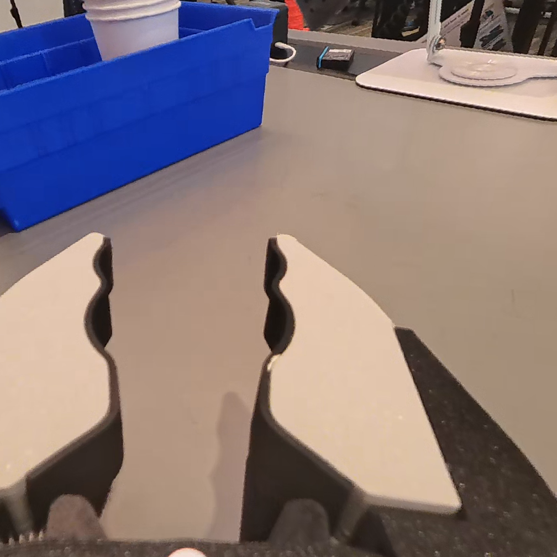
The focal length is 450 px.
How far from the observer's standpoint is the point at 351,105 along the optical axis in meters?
0.491

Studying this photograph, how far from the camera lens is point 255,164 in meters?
0.391

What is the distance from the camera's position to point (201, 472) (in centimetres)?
18.1

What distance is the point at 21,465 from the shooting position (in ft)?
0.192

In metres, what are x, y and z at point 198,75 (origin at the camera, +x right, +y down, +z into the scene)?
(-0.068, -0.167, 0.358)

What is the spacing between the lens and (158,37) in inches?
15.26

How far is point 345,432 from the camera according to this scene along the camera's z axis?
0.242 feet

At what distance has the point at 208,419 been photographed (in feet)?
0.654

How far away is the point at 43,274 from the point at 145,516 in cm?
11.6

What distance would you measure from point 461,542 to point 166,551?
0.038 meters

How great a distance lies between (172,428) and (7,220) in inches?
8.57

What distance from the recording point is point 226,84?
1.272ft

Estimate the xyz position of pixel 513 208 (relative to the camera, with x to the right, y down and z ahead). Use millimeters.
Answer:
(152, -47, 336)

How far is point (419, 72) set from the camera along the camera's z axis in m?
0.555

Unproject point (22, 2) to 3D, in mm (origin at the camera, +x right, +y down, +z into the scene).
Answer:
(-2687, -2909, 4202)
